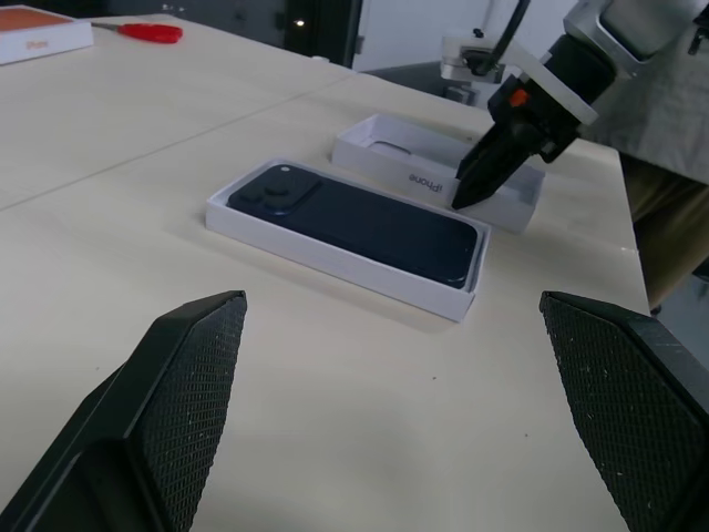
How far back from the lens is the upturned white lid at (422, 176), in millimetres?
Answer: 371
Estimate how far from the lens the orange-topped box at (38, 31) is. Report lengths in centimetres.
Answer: 46.7
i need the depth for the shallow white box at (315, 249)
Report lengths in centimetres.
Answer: 25.8
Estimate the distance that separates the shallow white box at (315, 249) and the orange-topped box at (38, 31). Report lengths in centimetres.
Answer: 45.8
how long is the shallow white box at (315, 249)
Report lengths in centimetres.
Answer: 17.0
